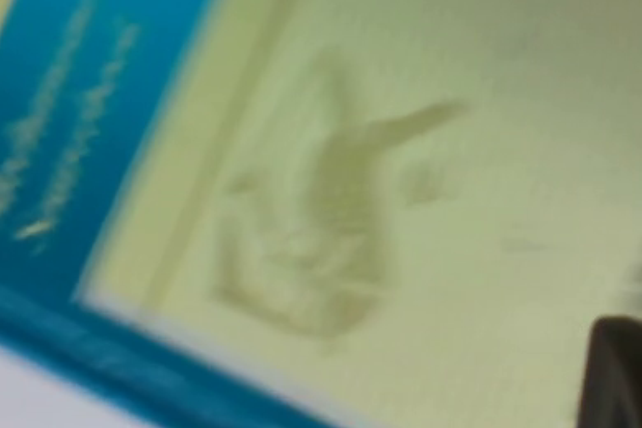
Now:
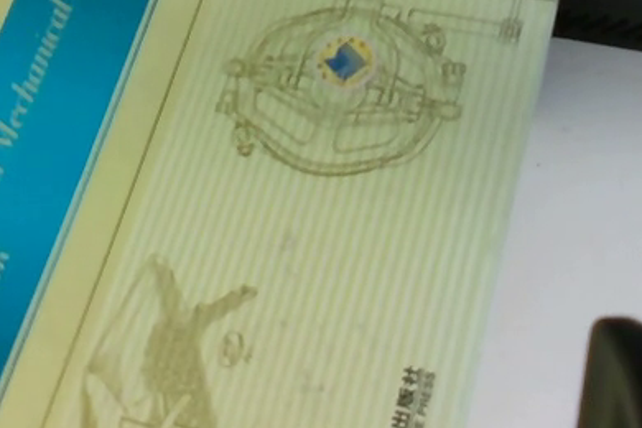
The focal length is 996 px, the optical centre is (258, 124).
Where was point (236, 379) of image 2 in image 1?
[429, 222]
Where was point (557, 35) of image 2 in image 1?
out of view
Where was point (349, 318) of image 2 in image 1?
[600, 161]
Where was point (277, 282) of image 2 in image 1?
[498, 100]
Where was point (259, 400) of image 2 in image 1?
[459, 256]
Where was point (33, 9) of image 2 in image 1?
out of view
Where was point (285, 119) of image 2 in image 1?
out of view
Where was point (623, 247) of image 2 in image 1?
out of view
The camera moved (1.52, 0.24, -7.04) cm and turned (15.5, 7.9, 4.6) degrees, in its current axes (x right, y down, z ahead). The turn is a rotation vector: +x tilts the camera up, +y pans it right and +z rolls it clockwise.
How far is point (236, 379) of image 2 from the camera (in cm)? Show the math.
Same point in image 1: (429, 222)
Lens distortion: small
Without the rotation = (429, 222) rotated by (-15.5, -7.9, -4.6) degrees = (315, 495)
Shift in y = 495 - 379 = 116 px
Pixels from centre = 495 - 124 = 371 px
Depth = (focal length · move down - pixels from centre · move ahead) / shift = (996 · 0.24 - 371 · (-7.04)) / 116 = (239.04 - (-2611.84)) / 116 = 2850.88 / 116 = 24.6 cm
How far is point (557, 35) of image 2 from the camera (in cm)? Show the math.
Same point in image 1: out of view, so can't triangulate
Estimated depth ≈ 37.7 cm
